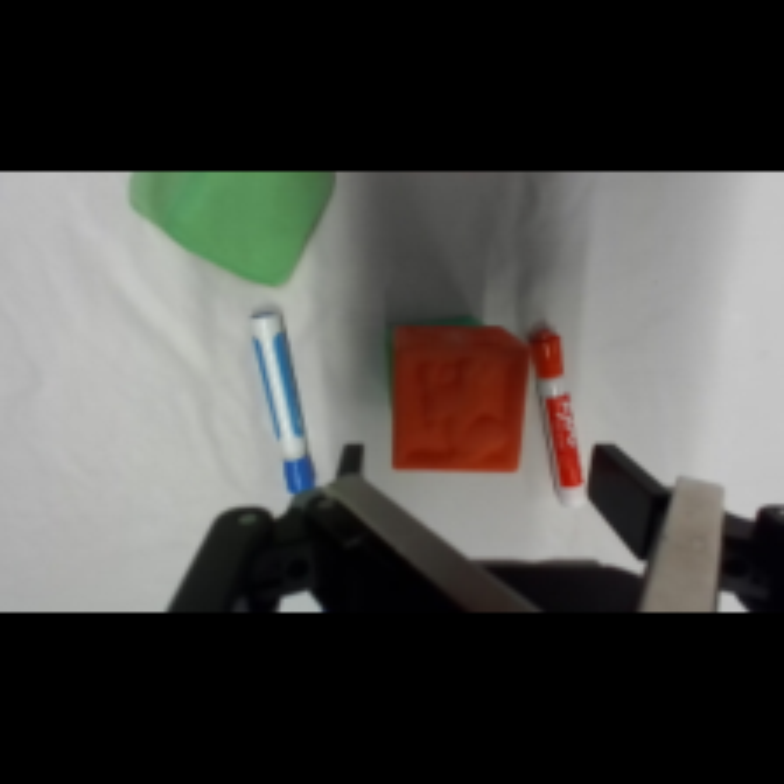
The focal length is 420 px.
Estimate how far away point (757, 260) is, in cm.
24.9
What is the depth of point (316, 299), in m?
0.257
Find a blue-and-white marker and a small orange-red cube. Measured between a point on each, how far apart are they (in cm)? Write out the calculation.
Blue-and-white marker: pixel (271, 337), depth ≈ 25.1 cm
Small orange-red cube: pixel (460, 390), depth ≈ 17.3 cm
Difference across the image ≈ 10.5 cm
Depth difference = 25.1 − 17.3 = 7.8 cm
Straight-line distance = √(difference across the image² + depth difference²) = √(10.5² + 7.8²) = 13.1 cm
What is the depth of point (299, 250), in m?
0.241
